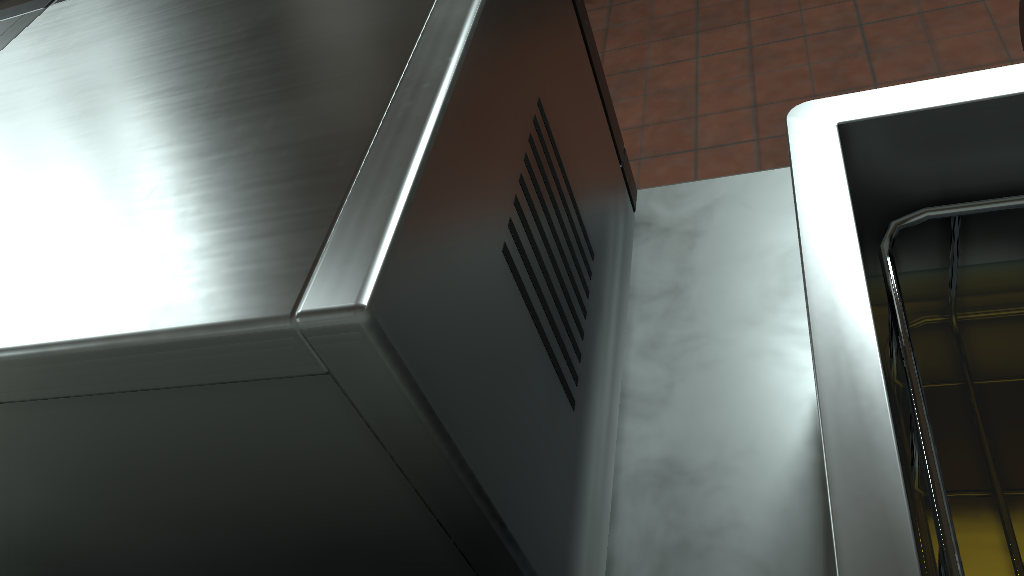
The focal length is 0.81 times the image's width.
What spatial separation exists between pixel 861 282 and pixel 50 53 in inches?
19.26

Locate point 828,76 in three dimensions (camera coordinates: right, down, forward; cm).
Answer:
(84.6, -56.5, 223.9)

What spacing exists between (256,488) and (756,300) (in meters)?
0.374

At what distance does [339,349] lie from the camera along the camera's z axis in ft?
0.845

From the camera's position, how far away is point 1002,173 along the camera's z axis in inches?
15.02

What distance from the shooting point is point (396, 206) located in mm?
278

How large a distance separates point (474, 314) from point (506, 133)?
0.335 feet

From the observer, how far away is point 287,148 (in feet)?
1.085

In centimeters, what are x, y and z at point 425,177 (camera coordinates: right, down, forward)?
(-3.0, -3.9, 29.4)

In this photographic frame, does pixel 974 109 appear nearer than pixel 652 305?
Yes

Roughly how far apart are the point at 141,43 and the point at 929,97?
0.414 metres

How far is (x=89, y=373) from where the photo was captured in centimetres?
29.0

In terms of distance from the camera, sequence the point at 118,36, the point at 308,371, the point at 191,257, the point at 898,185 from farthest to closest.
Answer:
the point at 118,36 > the point at 898,185 > the point at 191,257 > the point at 308,371

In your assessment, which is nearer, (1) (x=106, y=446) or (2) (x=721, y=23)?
(1) (x=106, y=446)

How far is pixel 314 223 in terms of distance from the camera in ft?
0.938

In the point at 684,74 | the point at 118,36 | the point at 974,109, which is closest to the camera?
the point at 974,109

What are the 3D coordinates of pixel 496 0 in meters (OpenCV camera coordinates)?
(-0.007, -0.134, 0.392)

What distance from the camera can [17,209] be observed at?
37.2 cm

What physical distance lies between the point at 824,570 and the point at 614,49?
2.446m

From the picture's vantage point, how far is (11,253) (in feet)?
1.127

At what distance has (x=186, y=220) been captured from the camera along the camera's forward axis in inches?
12.44

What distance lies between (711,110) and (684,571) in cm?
199.8
